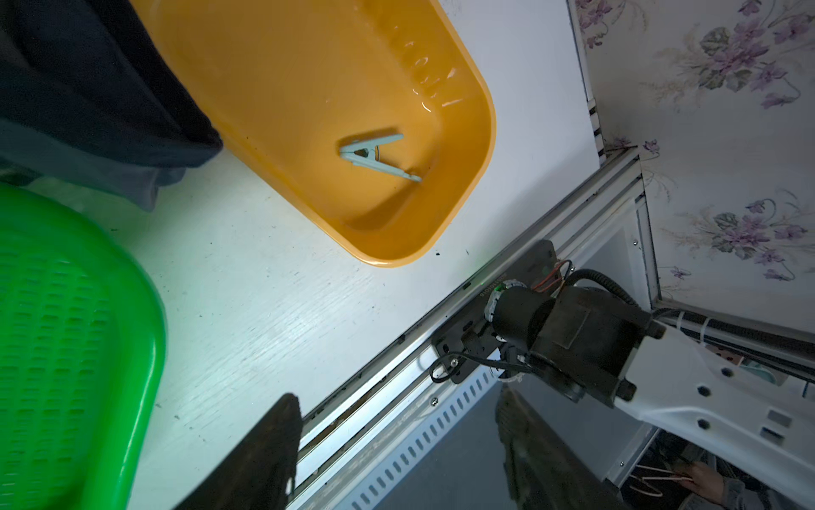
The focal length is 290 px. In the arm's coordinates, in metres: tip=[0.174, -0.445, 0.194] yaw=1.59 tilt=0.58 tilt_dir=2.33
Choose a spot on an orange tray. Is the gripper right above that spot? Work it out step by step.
Orange tray: pixel (468, 176)
Where the gripper would land: (315, 295)
Gap right in the image ≈ 0.116 m
Gap up in the image ≈ 0.096 m
Image right, in the arm's axes = (cos(yaw), sin(yaw)) = (cos(1.59), sin(1.59)) = (-0.019, 1.000)
Image up, in the arm's axes = (-sin(yaw), cos(yaw)) = (-1.000, -0.019)
Move = gap right * image right + gap up * image up = 0.116 * (-0.019, 1.000) + 0.096 * (-1.000, -0.019) = (-0.098, 0.114) m
New position = tip + move = (0.174, -0.445) + (-0.098, 0.114) = (0.076, -0.331) m
Length of the move = sqrt((-0.098)^2 + 0.114^2) = 0.150 m
Lined up (within 0.02 m)? 0.150 >= 0.02, so no
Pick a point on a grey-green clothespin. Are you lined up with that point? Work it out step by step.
Grey-green clothespin: pixel (372, 158)
Where the gripper would land: (315, 295)
Gap right in the image ≈ 0.047 m
Gap up in the image ≈ 0.112 m
Image right, in the arm's axes = (cos(yaw), sin(yaw)) = (cos(1.59), sin(1.59)) = (-0.019, 1.000)
Image up, in the arm's axes = (-sin(yaw), cos(yaw)) = (-1.000, -0.019)
Move = gap right * image right + gap up * image up = 0.047 * (-0.019, 1.000) + 0.112 * (-1.000, -0.019) = (-0.113, 0.045) m
New position = tip + move = (0.174, -0.445) + (-0.113, 0.045) = (0.061, -0.400) m
Length of the move = sqrt((-0.113)^2 + 0.045^2) = 0.122 m
Lined up (within 0.02 m)? 0.122 >= 0.02, so no
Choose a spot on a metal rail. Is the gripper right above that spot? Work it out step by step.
Metal rail: pixel (399, 380)
Where the gripper would land: (315, 295)
Gap right in the image ≈ 0.085 m
Gap up in the image ≈ -0.099 m
Image right, in the arm's axes = (cos(yaw), sin(yaw)) = (cos(1.59), sin(1.59)) = (-0.019, 1.000)
Image up, in the arm's axes = (-sin(yaw), cos(yaw)) = (-1.000, -0.019)
Move = gap right * image right + gap up * image up = 0.085 * (-0.019, 1.000) + (-0.099) * (-1.000, -0.019) = (0.097, 0.087) m
New position = tip + move = (0.174, -0.445) + (0.097, 0.087) = (0.271, -0.358) m
Length of the move = sqrt(0.097^2 + 0.087^2) = 0.130 m
Lined up (within 0.02 m)? 0.130 >= 0.02, so no
